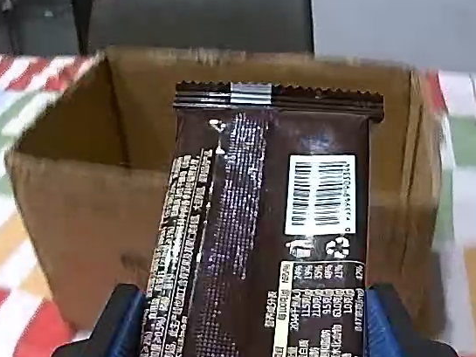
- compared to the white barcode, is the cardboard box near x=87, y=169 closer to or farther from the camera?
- Farther
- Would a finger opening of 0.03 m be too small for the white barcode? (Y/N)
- N
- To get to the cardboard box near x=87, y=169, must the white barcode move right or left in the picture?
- Left
